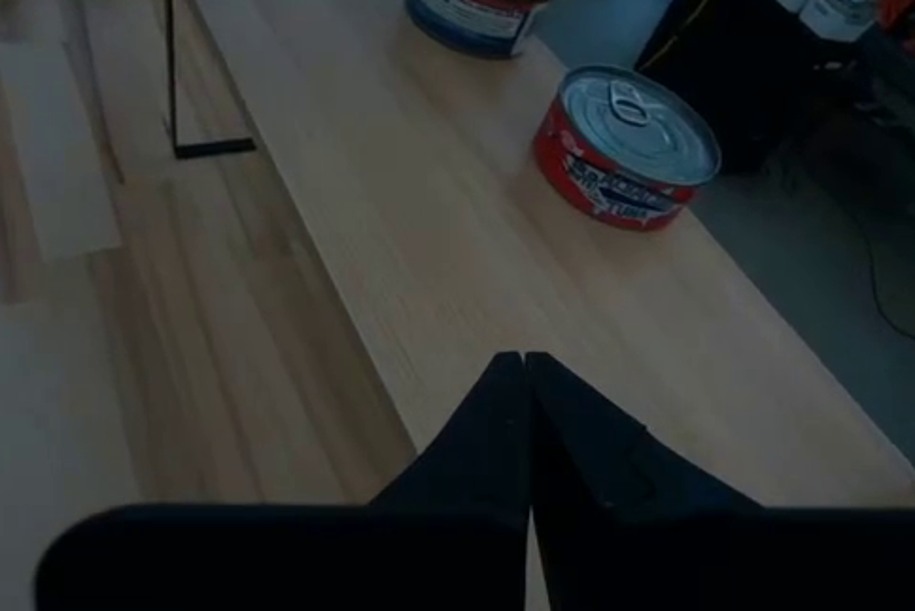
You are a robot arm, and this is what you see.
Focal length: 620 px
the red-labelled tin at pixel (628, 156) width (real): 7.8 cm
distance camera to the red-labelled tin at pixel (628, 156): 27.9 cm
